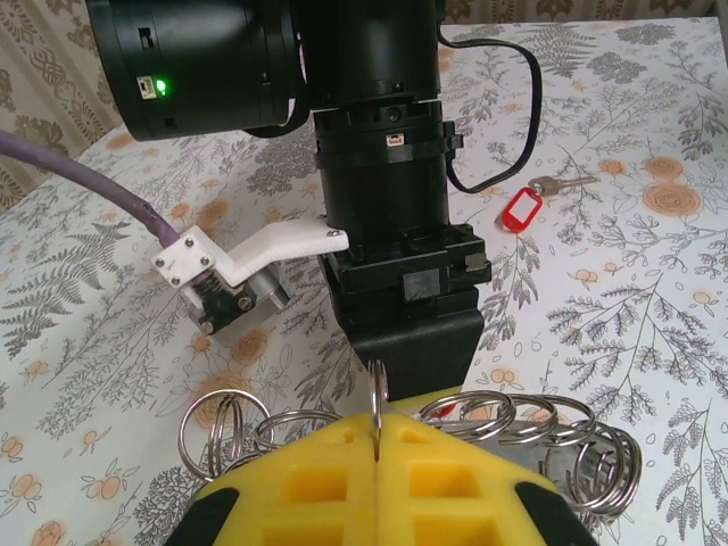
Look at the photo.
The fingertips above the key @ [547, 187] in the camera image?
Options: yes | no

no

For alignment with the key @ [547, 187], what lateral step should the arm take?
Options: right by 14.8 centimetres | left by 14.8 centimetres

right by 14.8 centimetres

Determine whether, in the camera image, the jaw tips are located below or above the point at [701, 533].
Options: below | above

above

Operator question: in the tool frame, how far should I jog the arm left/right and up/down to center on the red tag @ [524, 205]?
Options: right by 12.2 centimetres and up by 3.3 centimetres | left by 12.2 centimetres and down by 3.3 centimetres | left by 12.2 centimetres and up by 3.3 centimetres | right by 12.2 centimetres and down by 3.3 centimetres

right by 12.2 centimetres and down by 3.3 centimetres

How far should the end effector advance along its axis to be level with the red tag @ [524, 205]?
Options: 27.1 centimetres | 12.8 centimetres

27.1 centimetres

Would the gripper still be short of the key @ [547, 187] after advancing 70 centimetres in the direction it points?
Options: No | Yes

No

